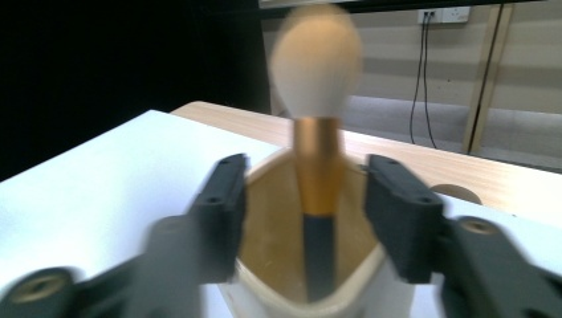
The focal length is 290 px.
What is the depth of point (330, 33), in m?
0.097
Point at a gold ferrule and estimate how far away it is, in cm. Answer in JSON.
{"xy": [318, 159], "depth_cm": 11.9}
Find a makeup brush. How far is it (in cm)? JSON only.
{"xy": [317, 51], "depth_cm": 9.9}
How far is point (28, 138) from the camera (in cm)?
83.2
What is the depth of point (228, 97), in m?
1.287
